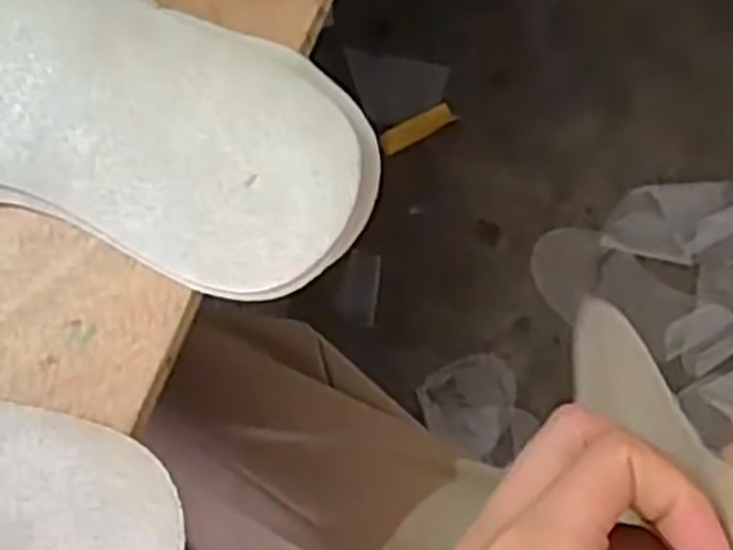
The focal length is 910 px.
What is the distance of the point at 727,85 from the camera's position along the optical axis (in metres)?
1.02

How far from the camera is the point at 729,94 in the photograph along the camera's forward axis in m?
1.02

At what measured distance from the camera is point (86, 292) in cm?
30.5

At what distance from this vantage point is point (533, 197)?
100.2 centimetres

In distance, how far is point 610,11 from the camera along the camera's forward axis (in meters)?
1.03

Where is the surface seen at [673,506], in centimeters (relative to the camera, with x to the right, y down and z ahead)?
(7.7, 5.9, 23.0)

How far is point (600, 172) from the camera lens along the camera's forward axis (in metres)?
1.00

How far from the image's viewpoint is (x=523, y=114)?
3.322 ft

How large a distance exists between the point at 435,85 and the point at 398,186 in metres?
0.12

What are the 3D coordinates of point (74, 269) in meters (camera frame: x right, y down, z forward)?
(-0.101, -0.001, 0.308)

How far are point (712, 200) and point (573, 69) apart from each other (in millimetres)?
200

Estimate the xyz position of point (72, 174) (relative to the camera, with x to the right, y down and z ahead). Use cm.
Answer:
(-10.0, -3.3, 30.7)

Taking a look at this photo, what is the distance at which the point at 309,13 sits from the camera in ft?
1.07

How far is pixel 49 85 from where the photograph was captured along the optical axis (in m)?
0.31
